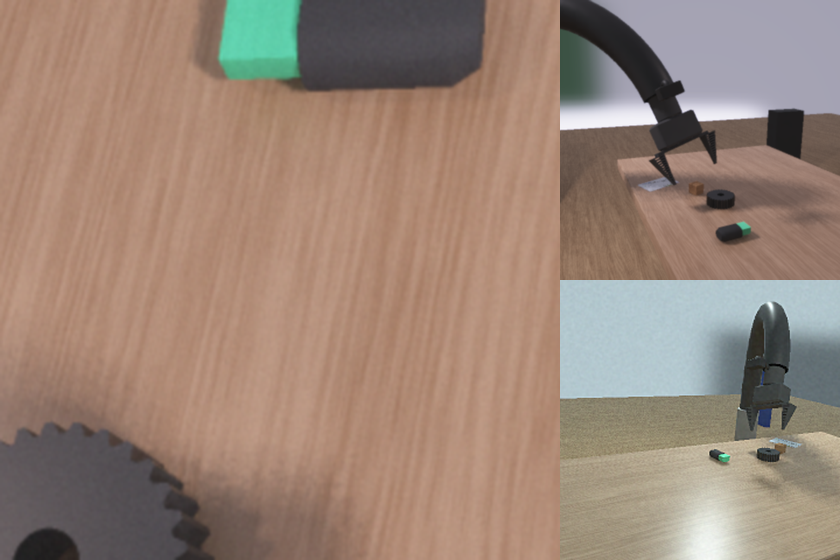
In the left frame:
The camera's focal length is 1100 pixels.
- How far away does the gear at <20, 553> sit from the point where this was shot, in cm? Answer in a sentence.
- The gear at <20, 553> appears at a camera distance of 21.4 centimetres.
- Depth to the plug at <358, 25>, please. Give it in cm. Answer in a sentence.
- Along the camera's viewing axis, the plug at <358, 25> is 24.0 centimetres out.
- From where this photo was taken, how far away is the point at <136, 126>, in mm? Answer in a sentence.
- From the viewpoint of this photo, the point at <136, 126> is 267 millimetres away.
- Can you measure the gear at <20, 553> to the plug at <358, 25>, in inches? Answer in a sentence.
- Taking depth into account, the gear at <20, 553> and the plug at <358, 25> are 5.1 inches apart.
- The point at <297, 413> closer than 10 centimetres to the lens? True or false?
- False
